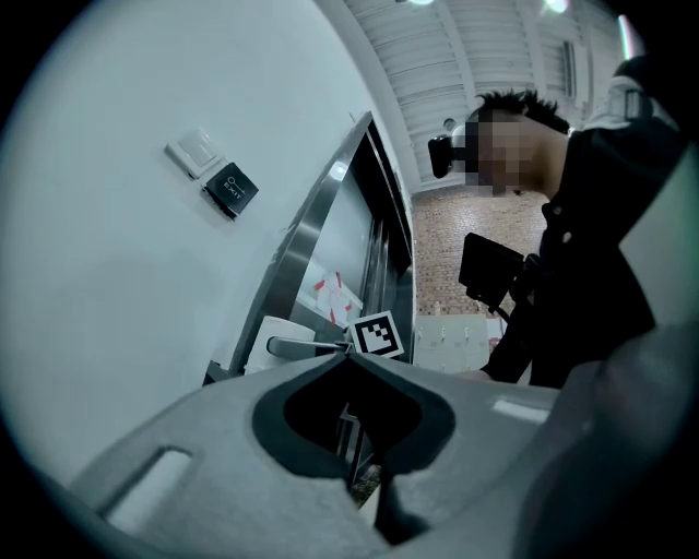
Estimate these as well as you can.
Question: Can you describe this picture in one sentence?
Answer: A fisheye view from above a gripper shows a metal-framed glass door beside a white wall, with a person in dark clothing standing on the right.

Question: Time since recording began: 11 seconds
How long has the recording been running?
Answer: It has been running for 11 seconds.

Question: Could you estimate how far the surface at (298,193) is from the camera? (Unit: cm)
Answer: 45.0 cm

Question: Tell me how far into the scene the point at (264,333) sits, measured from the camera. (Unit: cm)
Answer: 23.9 cm

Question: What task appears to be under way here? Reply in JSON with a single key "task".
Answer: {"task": "using a gripper at a door handle, probably to open or close the door"}

